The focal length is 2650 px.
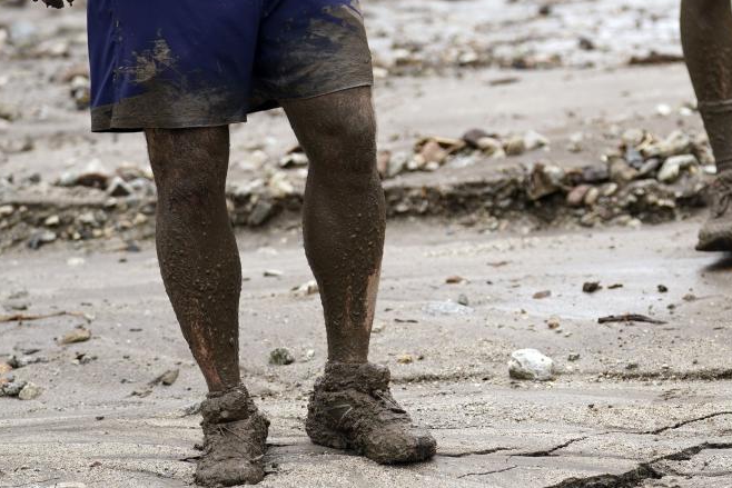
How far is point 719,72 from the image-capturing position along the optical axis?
25.8 ft

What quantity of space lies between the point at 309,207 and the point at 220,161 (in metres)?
0.24

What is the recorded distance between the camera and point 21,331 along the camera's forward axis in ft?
26.1

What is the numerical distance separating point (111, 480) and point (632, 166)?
4546mm

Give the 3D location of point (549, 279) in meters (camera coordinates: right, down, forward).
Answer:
(0.57, 0.11, 8.23)

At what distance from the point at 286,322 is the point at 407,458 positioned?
2204 mm

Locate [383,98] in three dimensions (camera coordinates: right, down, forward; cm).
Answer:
(8, -70, 1268)

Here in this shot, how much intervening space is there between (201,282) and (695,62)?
2.89 metres

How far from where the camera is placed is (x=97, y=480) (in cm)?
562

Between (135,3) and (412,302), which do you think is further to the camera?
(412,302)

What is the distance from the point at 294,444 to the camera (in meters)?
5.90

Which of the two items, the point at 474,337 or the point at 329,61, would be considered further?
the point at 474,337

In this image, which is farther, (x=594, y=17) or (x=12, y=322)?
(x=594, y=17)

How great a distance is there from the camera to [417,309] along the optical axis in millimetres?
7825

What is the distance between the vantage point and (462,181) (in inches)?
395

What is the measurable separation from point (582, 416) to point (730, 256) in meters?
2.18

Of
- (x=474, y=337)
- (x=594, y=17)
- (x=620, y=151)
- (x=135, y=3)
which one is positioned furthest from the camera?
(x=594, y=17)

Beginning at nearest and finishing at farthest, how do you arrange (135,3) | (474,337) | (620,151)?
1. (135,3)
2. (474,337)
3. (620,151)

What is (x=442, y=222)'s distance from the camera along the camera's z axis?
9.89 meters

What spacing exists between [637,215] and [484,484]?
4.24m

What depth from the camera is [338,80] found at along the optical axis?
17.1 ft

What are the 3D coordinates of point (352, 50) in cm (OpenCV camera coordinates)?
(-3, -38, 526)

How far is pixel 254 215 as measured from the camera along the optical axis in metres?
10.1
